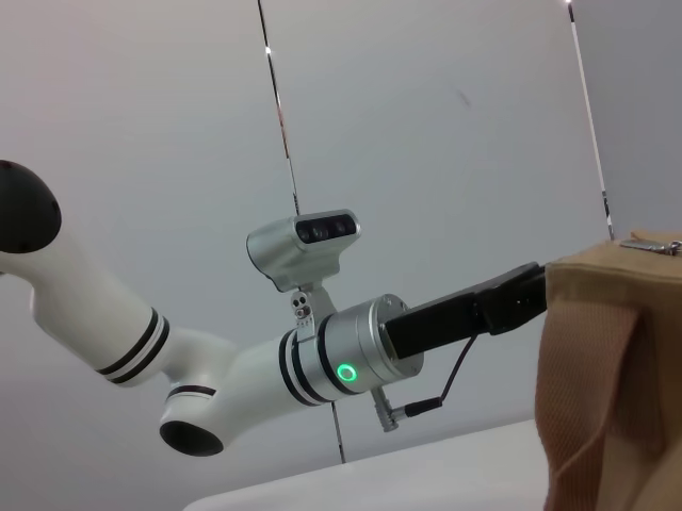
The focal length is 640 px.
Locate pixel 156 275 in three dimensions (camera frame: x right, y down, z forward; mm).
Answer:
(-234, 22, 788)

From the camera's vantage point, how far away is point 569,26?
87.1cm

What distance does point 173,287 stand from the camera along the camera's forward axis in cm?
79.0

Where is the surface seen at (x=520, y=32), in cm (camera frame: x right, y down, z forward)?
(22.8, -29.8, 86.3)

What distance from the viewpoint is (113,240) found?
30.78 inches

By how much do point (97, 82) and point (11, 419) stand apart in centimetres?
40.8

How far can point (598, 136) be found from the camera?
34.11 inches

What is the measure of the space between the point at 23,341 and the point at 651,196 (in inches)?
30.21

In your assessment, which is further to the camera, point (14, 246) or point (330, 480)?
point (330, 480)

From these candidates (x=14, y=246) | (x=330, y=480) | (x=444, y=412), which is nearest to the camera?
(x=14, y=246)

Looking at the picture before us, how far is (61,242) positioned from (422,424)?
1.750ft

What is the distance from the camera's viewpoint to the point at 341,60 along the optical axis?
831mm

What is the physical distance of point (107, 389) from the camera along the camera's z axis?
0.76m

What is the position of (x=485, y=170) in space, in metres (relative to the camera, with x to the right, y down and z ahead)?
(0.181, -0.113, 0.851)

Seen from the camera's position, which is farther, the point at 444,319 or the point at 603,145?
the point at 603,145

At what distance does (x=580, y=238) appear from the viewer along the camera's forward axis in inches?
34.14

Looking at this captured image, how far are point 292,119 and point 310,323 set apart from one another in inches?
16.49

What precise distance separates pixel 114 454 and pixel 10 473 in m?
0.12

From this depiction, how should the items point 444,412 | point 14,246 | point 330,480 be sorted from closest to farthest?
point 14,246 → point 330,480 → point 444,412

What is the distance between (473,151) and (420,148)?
0.07 meters

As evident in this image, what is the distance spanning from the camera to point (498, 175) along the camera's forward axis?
0.85 m

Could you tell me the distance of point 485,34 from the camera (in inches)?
33.73
